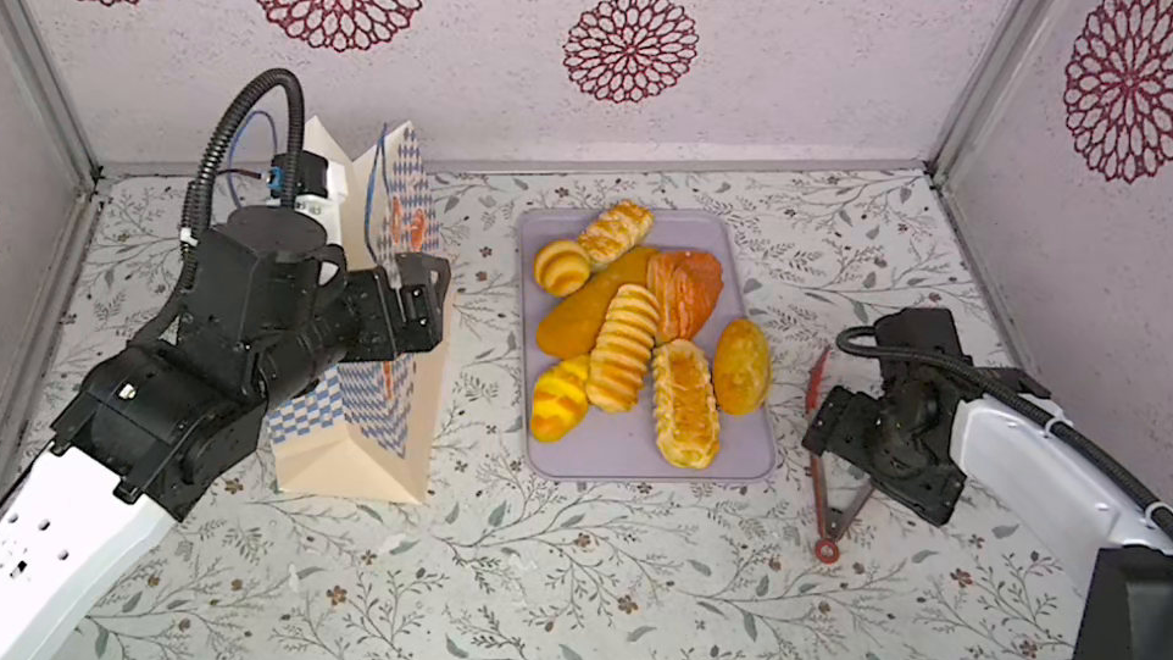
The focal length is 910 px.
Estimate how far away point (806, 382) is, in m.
1.02
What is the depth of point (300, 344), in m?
0.55
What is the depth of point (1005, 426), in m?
0.59
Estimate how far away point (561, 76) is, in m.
1.18
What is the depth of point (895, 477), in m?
0.79
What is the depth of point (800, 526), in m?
0.92
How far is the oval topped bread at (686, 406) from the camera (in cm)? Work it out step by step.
Physical size ≈ 14.4 cm
Edges: (682, 340), (691, 471)
Size in pixels = sqrt((691 - 682)^2 + (471 - 340)^2) = 131 px
Distance from the camera = focal length * physical size / size in pixels = 910 * 14.4 / 131 = 100.0 cm
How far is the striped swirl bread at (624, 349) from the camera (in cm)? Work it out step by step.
Physical size ≈ 14.6 cm
Edges: (606, 412), (642, 286)
Size in pixels = sqrt((642 - 606)^2 + (412 - 286)^2) = 131 px
Distance from the camera = focal length * physical size / size in pixels = 910 * 14.6 / 131 = 101.4 cm
